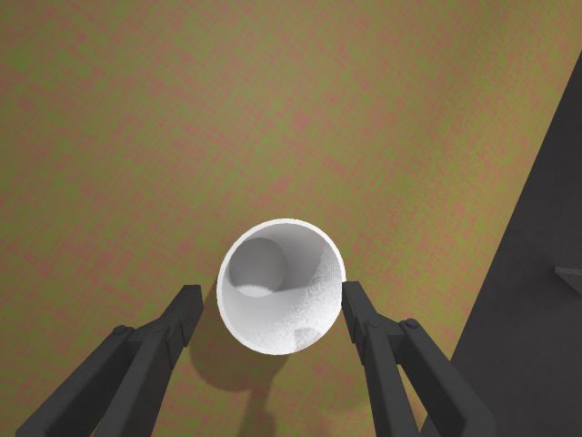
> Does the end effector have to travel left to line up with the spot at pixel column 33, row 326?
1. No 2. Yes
2
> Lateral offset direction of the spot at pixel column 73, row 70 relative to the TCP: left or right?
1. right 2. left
2
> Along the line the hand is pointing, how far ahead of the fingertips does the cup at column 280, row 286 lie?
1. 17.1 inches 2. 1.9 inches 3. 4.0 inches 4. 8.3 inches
3
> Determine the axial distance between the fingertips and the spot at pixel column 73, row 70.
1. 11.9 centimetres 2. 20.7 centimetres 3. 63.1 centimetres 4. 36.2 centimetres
1
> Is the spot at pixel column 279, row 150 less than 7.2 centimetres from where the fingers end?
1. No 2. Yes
1
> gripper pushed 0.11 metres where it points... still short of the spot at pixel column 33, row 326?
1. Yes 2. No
2
